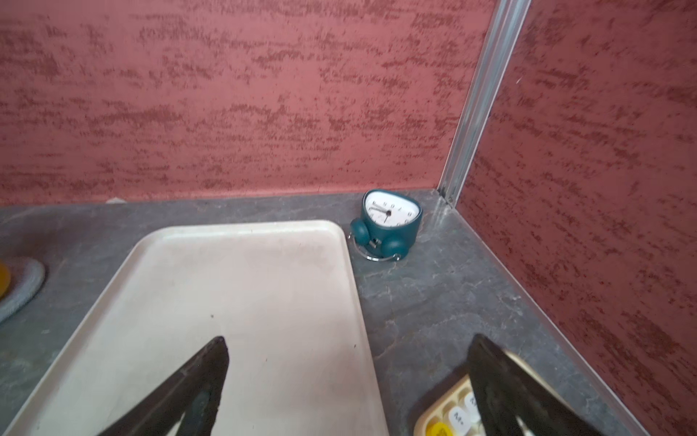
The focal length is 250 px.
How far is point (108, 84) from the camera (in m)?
0.333
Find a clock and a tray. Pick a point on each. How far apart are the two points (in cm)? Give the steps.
Clock: at (386, 227), depth ~ 31.2 cm
Tray: at (255, 283), depth ~ 29.3 cm
Gap across the image ~ 17.1 cm
Depth gap = 31.2 - 29.3 = 1.9 cm
Straight-line distance = sqrt(gap across the image**2 + depth gap**2) = sqrt(17.1**2 + 1.9**2) = 17.2 cm
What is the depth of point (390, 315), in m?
0.275
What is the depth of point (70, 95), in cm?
33.3
